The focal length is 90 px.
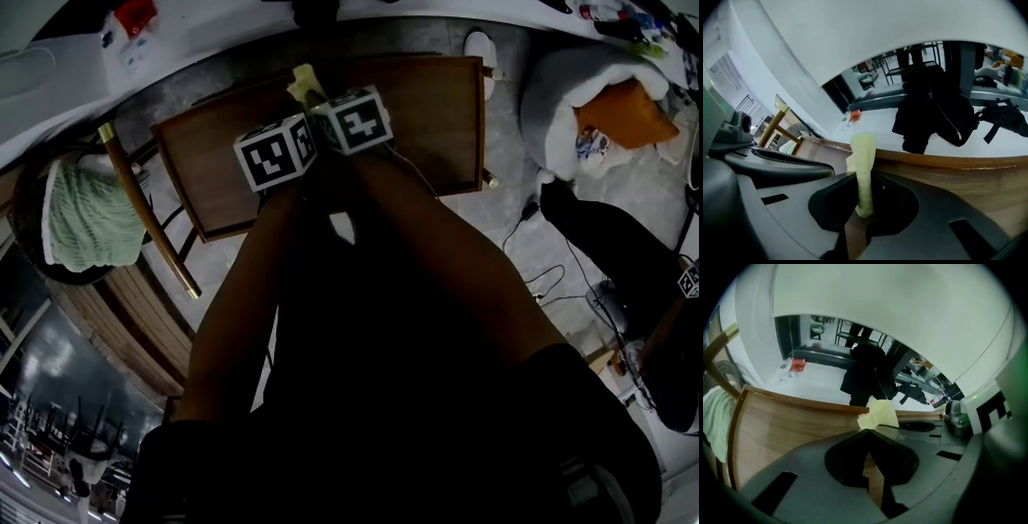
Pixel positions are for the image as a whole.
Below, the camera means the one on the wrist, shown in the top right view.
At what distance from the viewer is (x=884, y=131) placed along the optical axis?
1.640ft

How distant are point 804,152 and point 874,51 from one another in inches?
18.13

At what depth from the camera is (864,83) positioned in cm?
118.2

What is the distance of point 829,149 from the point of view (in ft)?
0.592

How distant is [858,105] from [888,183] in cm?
74.2

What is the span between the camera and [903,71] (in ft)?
2.904

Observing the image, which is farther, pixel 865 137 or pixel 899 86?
pixel 899 86

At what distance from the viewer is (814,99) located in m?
0.592

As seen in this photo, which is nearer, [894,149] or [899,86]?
[894,149]

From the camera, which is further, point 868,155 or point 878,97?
point 878,97

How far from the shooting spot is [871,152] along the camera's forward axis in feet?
0.330

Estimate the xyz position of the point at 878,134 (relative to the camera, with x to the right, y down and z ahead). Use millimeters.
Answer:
(79, 26, 512)

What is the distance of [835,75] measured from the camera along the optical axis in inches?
17.56

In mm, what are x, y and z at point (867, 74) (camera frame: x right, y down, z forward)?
(26, -849, 1170)

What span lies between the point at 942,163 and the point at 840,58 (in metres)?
0.527

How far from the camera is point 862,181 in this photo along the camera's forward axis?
0.092 m

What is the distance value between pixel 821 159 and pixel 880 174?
14.8cm

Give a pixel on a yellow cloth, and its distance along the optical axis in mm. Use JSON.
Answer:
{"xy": [863, 161], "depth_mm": 95}
